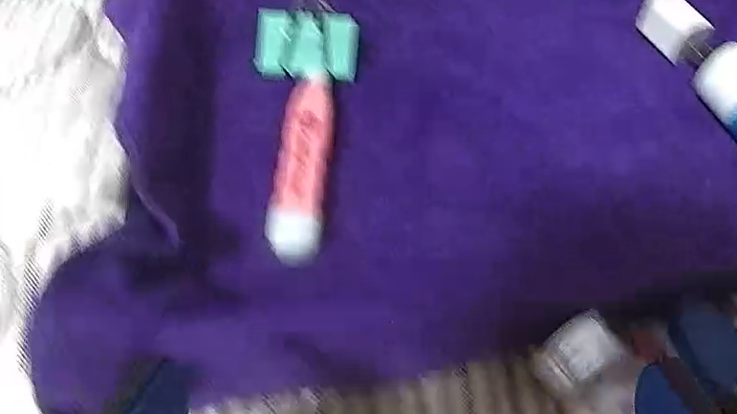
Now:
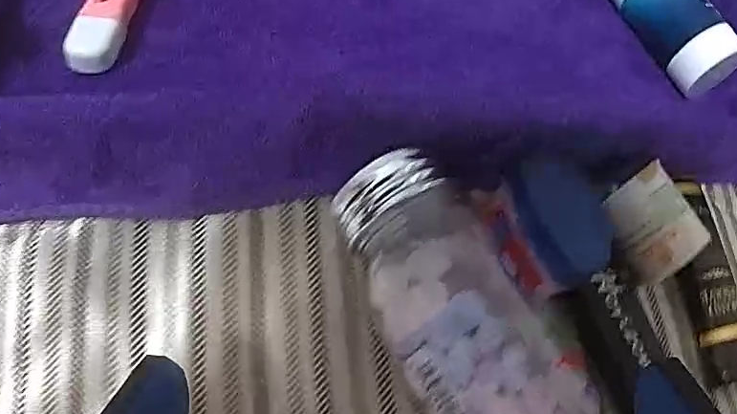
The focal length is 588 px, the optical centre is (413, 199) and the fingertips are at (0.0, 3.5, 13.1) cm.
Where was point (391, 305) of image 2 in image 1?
out of view
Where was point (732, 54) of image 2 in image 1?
out of view
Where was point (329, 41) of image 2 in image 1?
[496, 209]
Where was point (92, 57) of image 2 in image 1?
[302, 254]
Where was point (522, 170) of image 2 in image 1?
[676, 314]
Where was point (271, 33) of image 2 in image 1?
[449, 210]
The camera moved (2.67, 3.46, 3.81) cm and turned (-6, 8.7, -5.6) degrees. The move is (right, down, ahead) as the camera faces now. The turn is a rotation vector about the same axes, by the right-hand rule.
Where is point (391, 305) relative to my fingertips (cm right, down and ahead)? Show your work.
Match in image 1: out of view, so can't triangulate
Depth ~ 14.2 cm
Right of the camera = (x - centre x) * depth / focal length = (391 - 413) * 14.2 / 588 = -0.5 cm
Down from the camera = (y - centre y) * depth / focal length = (305 - 199) * 14.2 / 588 = 2.6 cm
Offset = (right, down, depth) - fingertips = (-0.5, 2.6, 14.2) - (0.0, 3.5, 13.1) = (-0.5, -0.9, 1.1) cm
Would the fingertips close on that exact spot? maybe
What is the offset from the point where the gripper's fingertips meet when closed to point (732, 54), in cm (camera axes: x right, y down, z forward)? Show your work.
Match in image 1: out of view, so can't triangulate
Depth ~ 21.1 cm
Right of the camera ~ 13.2 cm
Down from the camera ~ -6.0 cm
Offset = (right, down, depth) - fingertips = (13.2, -6.0, 21.1) - (0.0, 3.5, 13.1) = (13.2, -9.5, 8.0) cm
Would the fingertips close on that exact spot? no
